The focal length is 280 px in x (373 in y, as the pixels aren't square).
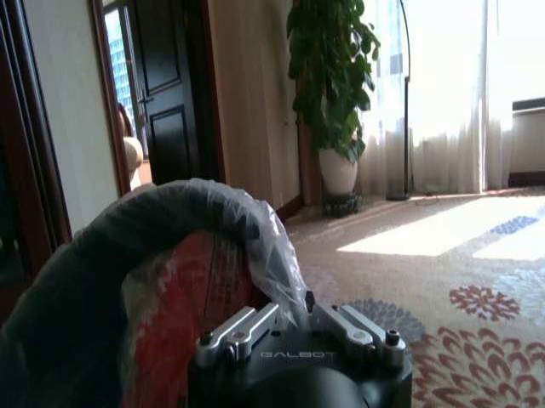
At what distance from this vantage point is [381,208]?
2341mm

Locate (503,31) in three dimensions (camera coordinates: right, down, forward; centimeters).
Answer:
(181.6, -106.2, 218.5)

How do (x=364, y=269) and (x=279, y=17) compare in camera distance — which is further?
(x=279, y=17)

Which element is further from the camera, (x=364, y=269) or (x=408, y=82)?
(x=408, y=82)

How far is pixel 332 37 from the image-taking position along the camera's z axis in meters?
2.002

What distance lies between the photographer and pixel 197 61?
2.169 meters

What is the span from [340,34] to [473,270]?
57.75 inches

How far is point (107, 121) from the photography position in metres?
1.328

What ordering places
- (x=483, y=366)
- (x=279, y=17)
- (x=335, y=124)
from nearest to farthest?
(x=483, y=366) → (x=335, y=124) → (x=279, y=17)

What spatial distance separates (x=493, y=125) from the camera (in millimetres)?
2275

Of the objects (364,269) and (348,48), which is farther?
(348,48)

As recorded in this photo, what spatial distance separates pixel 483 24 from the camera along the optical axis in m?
2.212

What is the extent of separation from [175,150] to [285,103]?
101.7cm

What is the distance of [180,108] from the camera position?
7.526ft

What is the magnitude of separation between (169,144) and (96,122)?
48.06 inches

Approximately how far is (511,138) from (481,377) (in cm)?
220.2

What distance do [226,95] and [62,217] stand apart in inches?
64.84

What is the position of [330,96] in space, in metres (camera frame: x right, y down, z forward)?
(0.414, -0.626, 2.046)

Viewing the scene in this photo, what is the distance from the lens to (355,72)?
2.054m

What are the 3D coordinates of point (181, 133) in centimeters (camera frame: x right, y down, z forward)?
(-78.4, -47.9, 234.2)

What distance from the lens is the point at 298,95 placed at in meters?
2.322

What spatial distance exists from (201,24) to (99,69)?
3.441 feet

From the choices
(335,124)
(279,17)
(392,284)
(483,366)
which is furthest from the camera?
(279,17)
